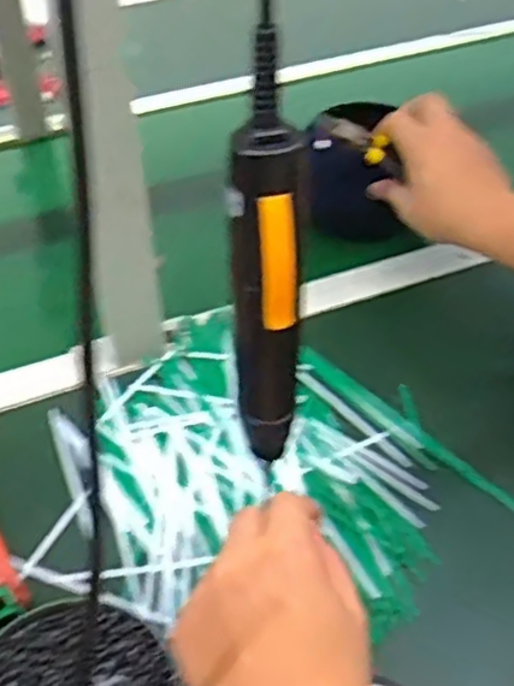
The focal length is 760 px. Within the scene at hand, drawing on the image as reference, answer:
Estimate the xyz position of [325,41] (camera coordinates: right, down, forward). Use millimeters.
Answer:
(159, -706, 1759)

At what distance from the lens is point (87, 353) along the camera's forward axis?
1.950ft

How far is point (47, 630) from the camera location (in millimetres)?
418

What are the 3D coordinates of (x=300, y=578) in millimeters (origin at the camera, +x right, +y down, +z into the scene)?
(19, 103, 344)

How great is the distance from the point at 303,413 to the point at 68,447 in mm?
168

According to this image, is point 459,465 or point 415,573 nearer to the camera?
point 415,573

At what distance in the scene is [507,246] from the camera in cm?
56.2

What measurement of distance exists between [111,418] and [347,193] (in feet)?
0.994

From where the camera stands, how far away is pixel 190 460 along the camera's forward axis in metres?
0.520

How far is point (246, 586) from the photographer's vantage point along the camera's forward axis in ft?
1.136

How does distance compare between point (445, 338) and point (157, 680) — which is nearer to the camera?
point (157, 680)

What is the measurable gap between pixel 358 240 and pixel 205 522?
332mm

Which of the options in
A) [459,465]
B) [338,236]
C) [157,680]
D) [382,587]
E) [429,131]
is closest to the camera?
[157,680]

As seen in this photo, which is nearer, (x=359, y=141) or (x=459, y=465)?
(x=459, y=465)

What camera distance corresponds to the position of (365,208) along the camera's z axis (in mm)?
698

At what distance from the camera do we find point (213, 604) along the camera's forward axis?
1.165 ft

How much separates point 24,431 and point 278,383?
0.841 ft

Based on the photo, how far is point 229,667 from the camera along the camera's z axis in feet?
1.117

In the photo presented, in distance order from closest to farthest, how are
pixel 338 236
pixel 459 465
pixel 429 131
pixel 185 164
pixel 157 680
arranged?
pixel 157 680 < pixel 459 465 < pixel 429 131 < pixel 338 236 < pixel 185 164

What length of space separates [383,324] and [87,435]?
260 millimetres

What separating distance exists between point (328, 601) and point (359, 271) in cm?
39.5

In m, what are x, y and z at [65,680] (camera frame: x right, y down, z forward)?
(-0.099, 0.174, 0.400)

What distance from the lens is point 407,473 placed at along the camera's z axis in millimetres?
520
